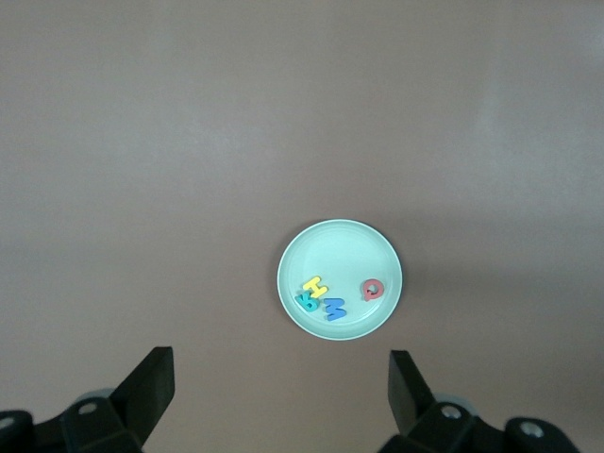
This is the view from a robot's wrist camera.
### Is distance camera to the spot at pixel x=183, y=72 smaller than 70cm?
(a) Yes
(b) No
a

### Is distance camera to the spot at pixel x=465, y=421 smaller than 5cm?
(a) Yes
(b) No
b

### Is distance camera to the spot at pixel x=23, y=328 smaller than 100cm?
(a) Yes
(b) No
a

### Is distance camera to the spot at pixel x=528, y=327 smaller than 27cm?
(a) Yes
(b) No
b

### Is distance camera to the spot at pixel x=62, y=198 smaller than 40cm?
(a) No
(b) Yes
a

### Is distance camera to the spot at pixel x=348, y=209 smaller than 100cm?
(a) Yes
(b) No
a

